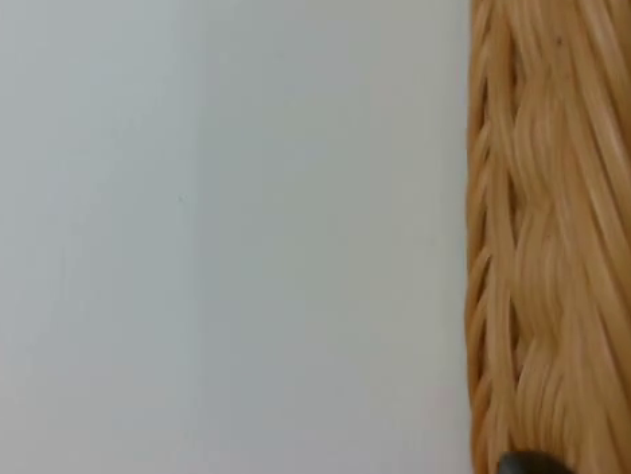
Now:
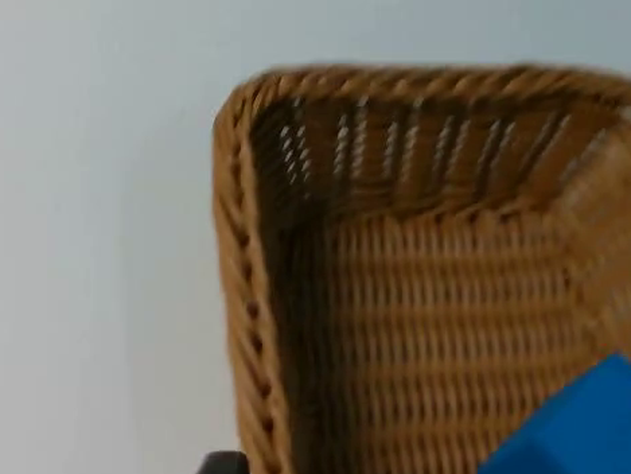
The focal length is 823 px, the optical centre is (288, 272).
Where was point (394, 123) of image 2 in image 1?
out of view
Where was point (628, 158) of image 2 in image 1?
out of view
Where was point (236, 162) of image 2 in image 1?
out of view
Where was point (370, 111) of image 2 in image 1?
out of view
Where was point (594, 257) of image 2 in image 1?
out of view
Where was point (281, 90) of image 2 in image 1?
out of view
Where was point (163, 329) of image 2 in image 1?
out of view
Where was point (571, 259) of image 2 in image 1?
out of view
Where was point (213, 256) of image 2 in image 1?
out of view
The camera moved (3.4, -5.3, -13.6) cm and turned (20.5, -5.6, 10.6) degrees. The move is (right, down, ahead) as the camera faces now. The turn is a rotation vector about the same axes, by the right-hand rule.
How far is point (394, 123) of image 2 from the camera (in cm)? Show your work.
Same point in image 1: out of view, so can't triangulate
Depth by eye ≈ 34.2 cm
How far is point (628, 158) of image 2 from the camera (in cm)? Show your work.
Same point in image 1: out of view, so can't triangulate
Depth by eye ≈ 35.7 cm
